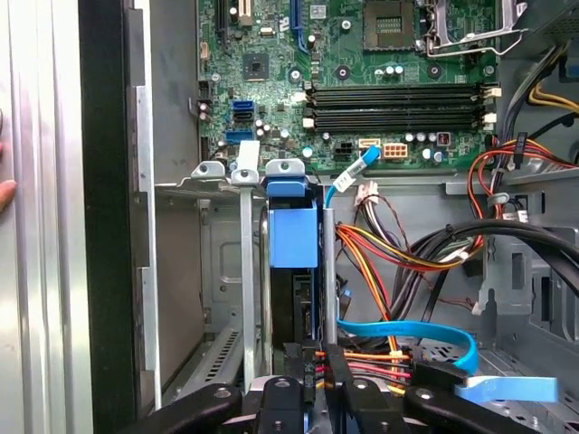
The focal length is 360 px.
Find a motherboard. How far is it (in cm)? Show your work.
Pixel: (322, 80)
Endpoints: (199, 86), (491, 86)
Apparent size = 491 − 199 = 292 px
Real size ≈ 23.5 cm
Distance from the camera = focal length × real size / apparent size = 360 × 23.5 / 292 = 29.0 cm
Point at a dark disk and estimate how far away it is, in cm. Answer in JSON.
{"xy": [342, 71], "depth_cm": 29.5}
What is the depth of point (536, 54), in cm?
29.3
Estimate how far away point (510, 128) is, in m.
0.284
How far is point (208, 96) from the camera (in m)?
0.291
